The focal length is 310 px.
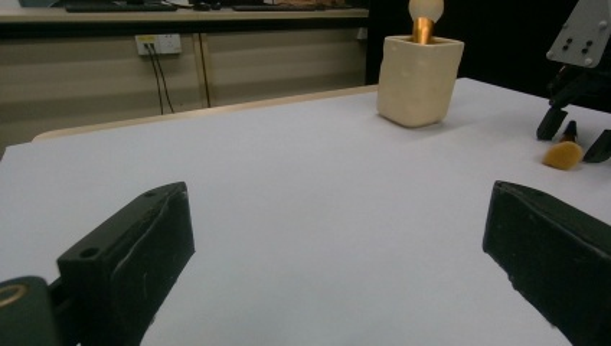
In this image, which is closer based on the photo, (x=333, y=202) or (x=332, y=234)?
(x=332, y=234)

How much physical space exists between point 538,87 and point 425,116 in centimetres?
68.0

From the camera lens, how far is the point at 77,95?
1.26 meters

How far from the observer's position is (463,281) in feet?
0.67

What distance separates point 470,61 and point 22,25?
4.897ft

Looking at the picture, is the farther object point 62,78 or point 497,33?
point 62,78

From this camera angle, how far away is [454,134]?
41.5 cm

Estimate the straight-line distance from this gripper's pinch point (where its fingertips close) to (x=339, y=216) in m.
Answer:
0.15

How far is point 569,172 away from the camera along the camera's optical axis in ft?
1.09

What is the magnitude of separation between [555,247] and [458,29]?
118.5 cm

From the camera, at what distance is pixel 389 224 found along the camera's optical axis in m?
0.25

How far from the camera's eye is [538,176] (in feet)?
1.06

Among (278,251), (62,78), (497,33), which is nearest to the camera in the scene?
(278,251)

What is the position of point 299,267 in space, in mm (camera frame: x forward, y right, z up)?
(212, -5, -64)

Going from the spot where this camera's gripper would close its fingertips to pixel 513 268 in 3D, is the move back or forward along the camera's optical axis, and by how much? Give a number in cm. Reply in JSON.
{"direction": "back", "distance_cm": 3.1}

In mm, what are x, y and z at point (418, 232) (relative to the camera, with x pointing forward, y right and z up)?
(244, 88, -46)

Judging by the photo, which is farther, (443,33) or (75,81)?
(75,81)

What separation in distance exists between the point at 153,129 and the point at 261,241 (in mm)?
269

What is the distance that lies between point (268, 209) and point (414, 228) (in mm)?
120

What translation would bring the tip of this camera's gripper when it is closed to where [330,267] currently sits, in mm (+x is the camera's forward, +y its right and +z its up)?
(99, 7, -56)

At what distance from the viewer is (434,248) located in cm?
23.0

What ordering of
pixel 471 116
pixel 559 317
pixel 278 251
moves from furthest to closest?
pixel 471 116 → pixel 278 251 → pixel 559 317

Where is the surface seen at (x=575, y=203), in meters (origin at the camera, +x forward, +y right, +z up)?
(0.282, 0.245, -0.028)

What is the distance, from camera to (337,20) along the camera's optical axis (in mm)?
1403

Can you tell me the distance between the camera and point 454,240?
23.8 centimetres

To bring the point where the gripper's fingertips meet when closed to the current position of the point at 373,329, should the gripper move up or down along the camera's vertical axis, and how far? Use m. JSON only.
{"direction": "down", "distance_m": 0.080}

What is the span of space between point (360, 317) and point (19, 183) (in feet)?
1.09
